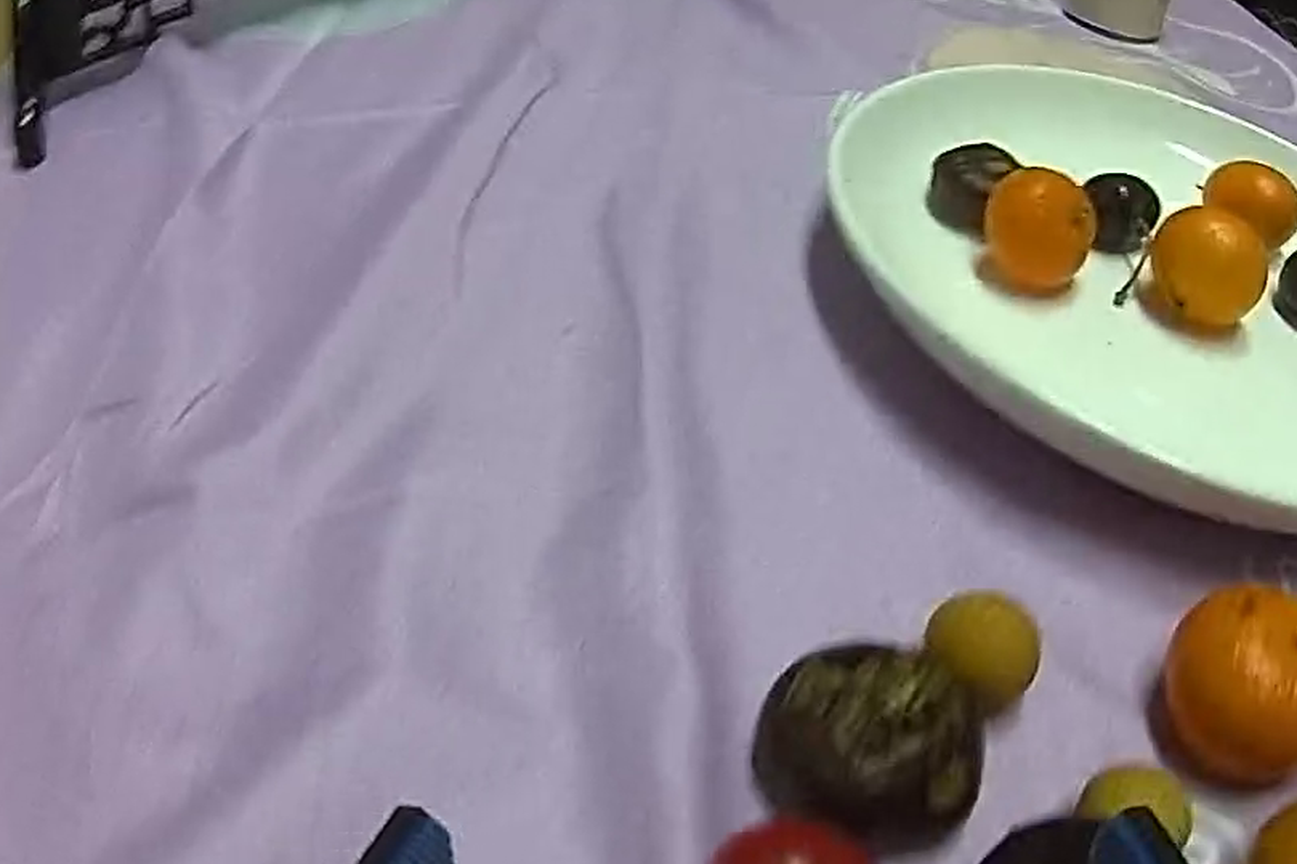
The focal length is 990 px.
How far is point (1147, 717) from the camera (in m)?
0.212
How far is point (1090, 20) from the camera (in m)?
0.520
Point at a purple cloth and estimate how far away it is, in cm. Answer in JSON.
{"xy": [416, 401], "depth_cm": 24.8}
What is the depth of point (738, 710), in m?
0.200
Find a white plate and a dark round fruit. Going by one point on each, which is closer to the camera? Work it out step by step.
White plate: at (1270, 430), depth ≈ 27.4 cm
Dark round fruit: at (869, 741), depth ≈ 17.6 cm
Compare the depths: 17.6 < 27.4
Closer: dark round fruit
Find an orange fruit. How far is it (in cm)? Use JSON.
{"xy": [1262, 675], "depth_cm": 18.5}
